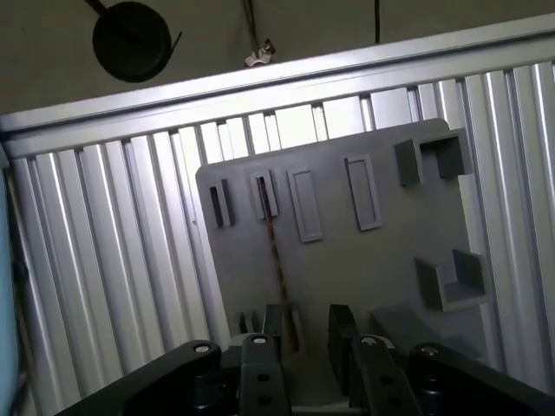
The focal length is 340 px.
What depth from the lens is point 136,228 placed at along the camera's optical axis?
0.922 ft

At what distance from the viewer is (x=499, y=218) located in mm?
282

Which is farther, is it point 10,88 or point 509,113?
point 10,88

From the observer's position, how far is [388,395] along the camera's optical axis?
8.1 centimetres

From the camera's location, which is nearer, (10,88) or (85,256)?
(85,256)

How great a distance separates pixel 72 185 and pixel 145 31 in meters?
0.922

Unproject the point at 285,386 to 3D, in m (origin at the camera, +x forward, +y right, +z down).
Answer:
(0.088, 0.002, 0.045)

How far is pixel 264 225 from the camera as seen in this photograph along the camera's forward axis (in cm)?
27.3

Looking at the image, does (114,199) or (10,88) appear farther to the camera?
(10,88)

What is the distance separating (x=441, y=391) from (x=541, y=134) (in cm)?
26.7

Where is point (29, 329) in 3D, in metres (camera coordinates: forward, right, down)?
(0.285, -0.209, 0.099)

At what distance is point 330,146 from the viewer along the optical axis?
269 mm

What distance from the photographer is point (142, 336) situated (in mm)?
287

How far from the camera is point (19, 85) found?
1062 mm

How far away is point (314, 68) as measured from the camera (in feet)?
0.896

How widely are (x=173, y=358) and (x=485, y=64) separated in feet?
1.018

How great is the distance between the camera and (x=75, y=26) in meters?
1.044

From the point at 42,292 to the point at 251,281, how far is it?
0.176 meters

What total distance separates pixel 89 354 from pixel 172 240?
12.1 cm

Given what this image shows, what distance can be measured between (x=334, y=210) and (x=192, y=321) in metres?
0.150

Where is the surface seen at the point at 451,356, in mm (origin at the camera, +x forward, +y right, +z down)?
(106, 54, 45)
